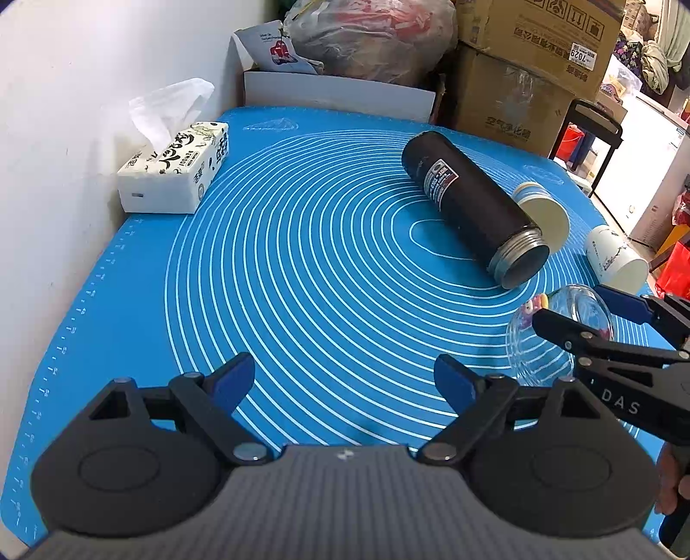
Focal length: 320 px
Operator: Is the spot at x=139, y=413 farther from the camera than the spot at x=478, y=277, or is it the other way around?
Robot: The spot at x=478, y=277
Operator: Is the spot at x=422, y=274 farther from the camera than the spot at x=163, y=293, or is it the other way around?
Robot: The spot at x=422, y=274
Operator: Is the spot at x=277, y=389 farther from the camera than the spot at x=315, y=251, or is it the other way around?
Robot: The spot at x=315, y=251
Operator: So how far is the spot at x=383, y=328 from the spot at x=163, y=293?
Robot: ~17.4 cm
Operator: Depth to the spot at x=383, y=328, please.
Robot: ~23.1 cm
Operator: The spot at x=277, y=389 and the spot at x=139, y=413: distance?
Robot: ~12.8 cm
